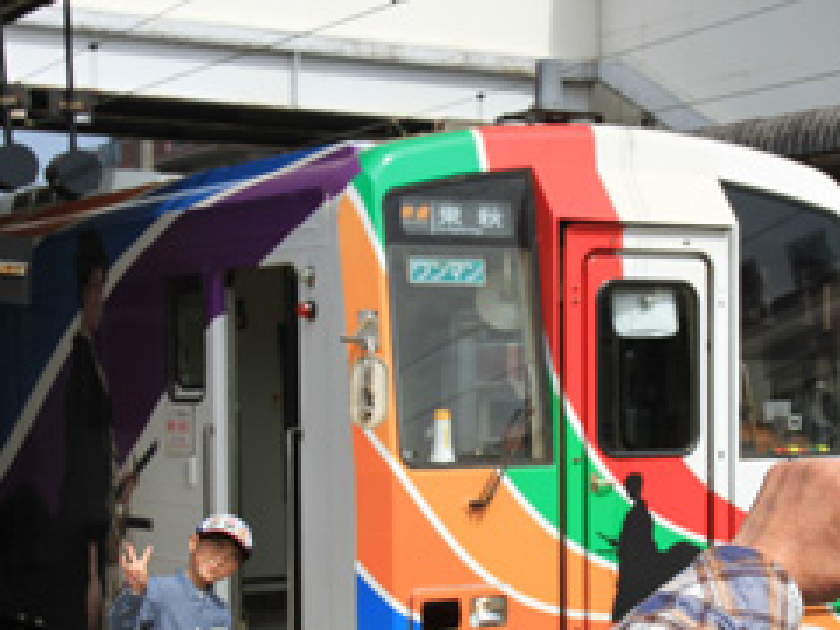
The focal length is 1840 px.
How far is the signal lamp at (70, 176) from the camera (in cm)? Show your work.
Opposite edges: (43, 173), (102, 173)
True size ≈ 32.6 cm
Size in the image = 102 - 43 = 59 px
Distance from the camera = focal length × true size / size in the image = 1840 × 32.6 / 59 = 1016.7 cm
